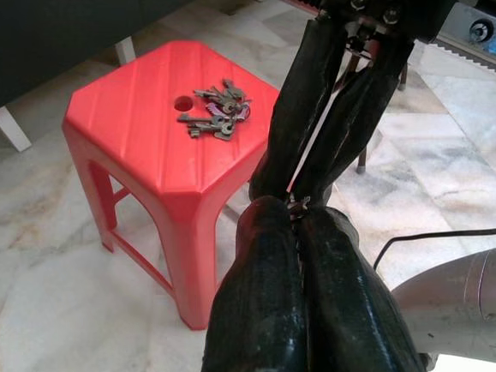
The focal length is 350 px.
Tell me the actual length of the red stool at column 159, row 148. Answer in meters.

about 0.441 meters

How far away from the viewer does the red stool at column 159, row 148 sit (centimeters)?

about 45.8 centimeters

